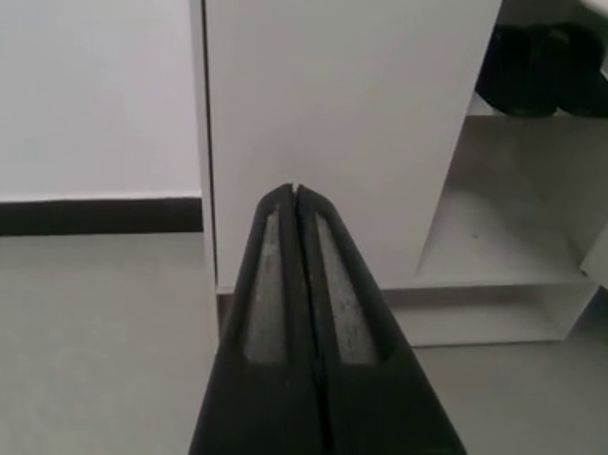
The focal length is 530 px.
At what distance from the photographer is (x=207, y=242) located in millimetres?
538

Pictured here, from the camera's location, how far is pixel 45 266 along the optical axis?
0.794 meters

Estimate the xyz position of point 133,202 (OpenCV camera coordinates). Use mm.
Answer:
(-271, -40, 818)

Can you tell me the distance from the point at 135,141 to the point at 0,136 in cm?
19.2

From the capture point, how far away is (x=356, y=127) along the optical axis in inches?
18.85

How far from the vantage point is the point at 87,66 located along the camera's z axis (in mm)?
669

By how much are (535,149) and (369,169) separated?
1.337 feet

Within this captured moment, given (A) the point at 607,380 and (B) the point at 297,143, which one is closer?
(B) the point at 297,143

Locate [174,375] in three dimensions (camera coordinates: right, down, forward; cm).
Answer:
(-17.2, 19.5, 68.1)

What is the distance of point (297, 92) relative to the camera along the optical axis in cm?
44.3

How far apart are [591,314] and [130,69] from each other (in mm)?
756

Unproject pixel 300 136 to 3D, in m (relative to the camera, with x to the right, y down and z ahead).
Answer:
(-0.004, -0.081, 0.474)

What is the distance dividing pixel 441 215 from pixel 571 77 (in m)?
0.231

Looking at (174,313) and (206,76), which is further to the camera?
(174,313)

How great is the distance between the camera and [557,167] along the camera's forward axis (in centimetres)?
75.5

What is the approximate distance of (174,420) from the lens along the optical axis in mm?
636

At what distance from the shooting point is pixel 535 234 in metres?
0.737

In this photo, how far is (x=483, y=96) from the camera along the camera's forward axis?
0.585 m

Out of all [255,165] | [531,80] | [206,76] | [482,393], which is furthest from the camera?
[482,393]

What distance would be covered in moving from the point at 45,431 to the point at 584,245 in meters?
0.706

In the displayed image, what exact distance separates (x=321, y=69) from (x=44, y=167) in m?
0.523

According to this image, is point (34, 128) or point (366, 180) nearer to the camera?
point (366, 180)

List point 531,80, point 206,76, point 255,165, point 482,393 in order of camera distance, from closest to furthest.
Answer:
point 206,76 → point 255,165 → point 531,80 → point 482,393
